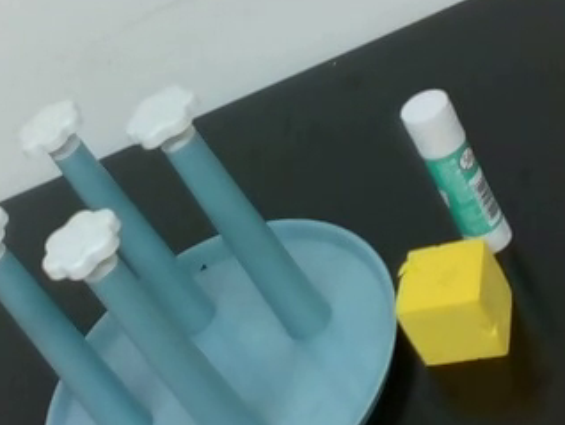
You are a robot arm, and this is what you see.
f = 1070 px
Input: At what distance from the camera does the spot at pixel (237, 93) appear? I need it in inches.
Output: 24.1
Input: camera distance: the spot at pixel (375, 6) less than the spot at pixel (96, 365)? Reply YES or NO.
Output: NO
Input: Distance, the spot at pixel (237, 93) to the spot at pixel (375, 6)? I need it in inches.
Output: 3.6
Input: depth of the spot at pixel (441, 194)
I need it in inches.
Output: 16.8
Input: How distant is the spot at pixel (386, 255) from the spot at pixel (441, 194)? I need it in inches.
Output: 1.7
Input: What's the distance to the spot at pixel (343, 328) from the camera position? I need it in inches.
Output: 17.0
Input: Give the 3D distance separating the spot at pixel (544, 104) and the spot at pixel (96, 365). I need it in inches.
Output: 8.8
